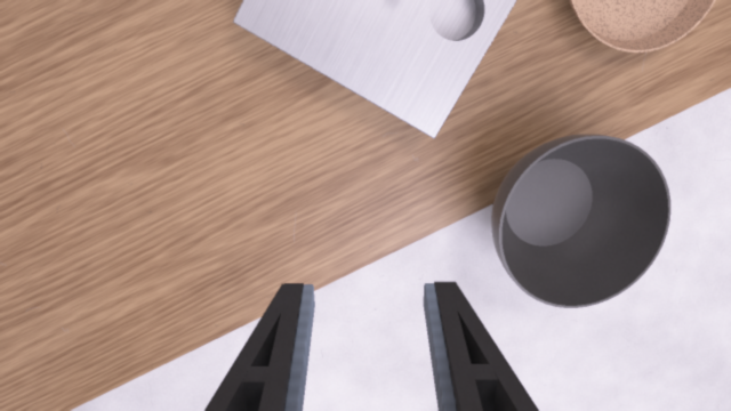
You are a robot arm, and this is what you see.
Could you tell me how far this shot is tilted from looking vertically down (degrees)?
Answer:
18°
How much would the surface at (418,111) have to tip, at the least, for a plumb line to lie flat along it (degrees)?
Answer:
90°
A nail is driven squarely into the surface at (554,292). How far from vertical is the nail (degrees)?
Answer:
79°
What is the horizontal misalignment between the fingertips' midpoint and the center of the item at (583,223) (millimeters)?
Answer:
142 mm
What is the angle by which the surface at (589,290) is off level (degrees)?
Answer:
81°
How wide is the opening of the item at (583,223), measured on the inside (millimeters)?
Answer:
90 mm
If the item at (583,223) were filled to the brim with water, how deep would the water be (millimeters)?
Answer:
42 mm
